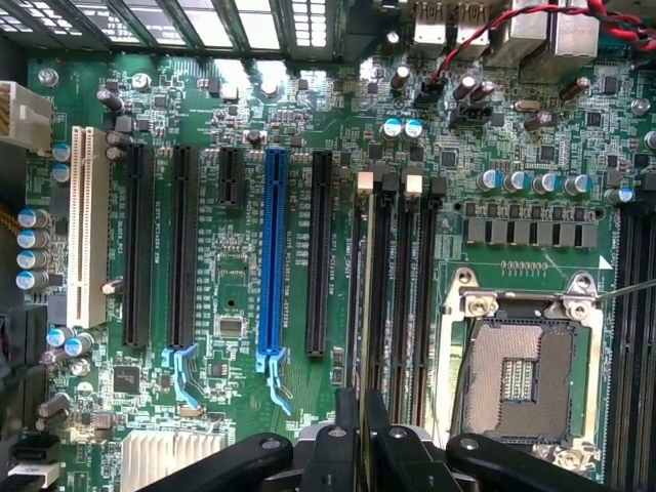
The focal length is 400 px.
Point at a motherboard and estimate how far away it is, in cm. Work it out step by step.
Location: (256, 238)
Endpoints: (22, 272), (614, 272)
Apparent span = 614 - 22 = 592 px
True span: about 26.9 cm
Distance = focal length * true span / apparent span = 400 * 26.9 / 592 = 18.2 cm
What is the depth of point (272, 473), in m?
0.088
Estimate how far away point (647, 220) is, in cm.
18.4
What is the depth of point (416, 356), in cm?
18.6
